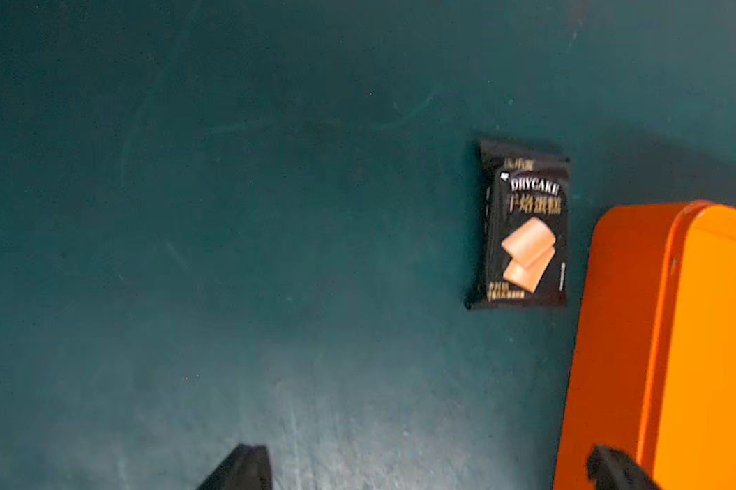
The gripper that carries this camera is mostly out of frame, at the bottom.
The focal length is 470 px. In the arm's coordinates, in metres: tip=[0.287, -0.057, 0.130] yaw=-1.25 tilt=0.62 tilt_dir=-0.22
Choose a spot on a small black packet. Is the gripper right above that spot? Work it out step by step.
Small black packet: at (523, 264)
Going straight down, the gripper lands at: (339, 353)
Offset right in the image ≈ 0.085 m
Offset up in the image ≈ 0.036 m
Image right, in the arm's axes = (cos(yaw), sin(yaw)) = (cos(-1.25), sin(-1.25)) = (0.315, -0.949)
Image up, in the arm's axes = (-sin(yaw), cos(yaw)) = (0.949, 0.315)
Move = offset right × image right + offset up × image up = 0.085 × (0.315, -0.949) + 0.036 × (0.949, 0.315) = (0.061, -0.069) m
New position = tip + move = (0.287, -0.057) + (0.061, -0.069) = (0.348, -0.126) m
Distance to move = √(0.061² + (-0.069)²) = 0.092 m
Lined up (within 0.02 m)? 0.092 ≥ 0.02, so no
